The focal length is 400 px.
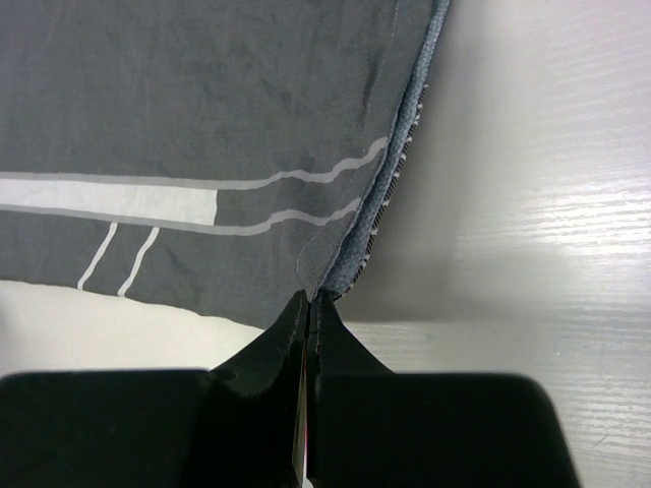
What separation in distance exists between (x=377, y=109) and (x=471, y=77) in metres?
0.050

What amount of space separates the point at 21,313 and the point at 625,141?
0.495 metres

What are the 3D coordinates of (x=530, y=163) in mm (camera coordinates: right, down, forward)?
(97, -40, 190)

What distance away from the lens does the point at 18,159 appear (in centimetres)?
36.3

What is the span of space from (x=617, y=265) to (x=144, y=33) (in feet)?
1.132

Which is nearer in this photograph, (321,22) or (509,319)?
(509,319)

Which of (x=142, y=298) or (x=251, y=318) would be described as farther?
(x=142, y=298)

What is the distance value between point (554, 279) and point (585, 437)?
71 mm

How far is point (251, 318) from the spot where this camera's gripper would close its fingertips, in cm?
10.6

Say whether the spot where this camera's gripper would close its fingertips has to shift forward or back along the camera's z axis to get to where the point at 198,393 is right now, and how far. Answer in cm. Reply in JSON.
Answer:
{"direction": "back", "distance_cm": 11.6}

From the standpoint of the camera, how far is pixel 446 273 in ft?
0.677

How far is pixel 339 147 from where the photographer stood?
0.728 ft

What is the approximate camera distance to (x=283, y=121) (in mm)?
246

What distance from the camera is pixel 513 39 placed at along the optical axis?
19.5cm

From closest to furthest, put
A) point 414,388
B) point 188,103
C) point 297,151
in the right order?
point 414,388, point 297,151, point 188,103

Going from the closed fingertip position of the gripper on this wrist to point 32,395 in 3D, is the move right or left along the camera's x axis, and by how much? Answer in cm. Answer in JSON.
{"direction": "left", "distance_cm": 1.9}

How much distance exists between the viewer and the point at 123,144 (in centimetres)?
31.2

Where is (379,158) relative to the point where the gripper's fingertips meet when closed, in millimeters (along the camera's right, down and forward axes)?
(31, -63, 48)

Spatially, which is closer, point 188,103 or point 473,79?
point 473,79

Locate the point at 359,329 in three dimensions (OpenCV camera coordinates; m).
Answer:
(0.018, 0.047, 0.227)

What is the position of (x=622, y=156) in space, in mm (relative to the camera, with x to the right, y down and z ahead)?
(129, -40, 173)

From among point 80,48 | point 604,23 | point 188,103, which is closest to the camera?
point 604,23

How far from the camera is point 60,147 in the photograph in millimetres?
345

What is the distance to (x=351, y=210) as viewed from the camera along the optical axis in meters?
0.193

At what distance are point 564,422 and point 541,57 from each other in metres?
0.170

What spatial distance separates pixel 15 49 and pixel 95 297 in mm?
249

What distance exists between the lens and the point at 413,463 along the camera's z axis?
0.030 m
